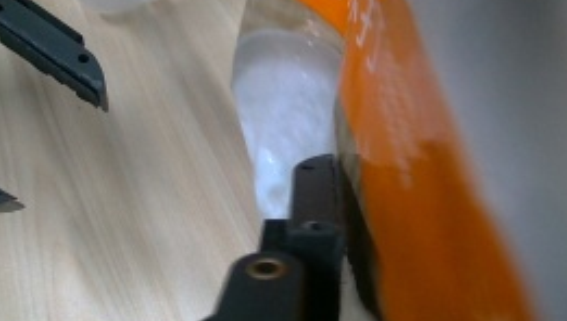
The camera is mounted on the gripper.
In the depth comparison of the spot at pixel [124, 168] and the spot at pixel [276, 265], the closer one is the spot at pixel [276, 265].
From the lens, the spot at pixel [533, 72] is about 19.9 centimeters away.
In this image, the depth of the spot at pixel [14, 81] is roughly 26.6 centimeters.
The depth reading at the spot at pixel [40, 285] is 20.7 centimeters.
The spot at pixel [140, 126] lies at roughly 23.3 centimeters from the camera.
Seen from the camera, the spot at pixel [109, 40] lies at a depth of 26.4 centimeters.
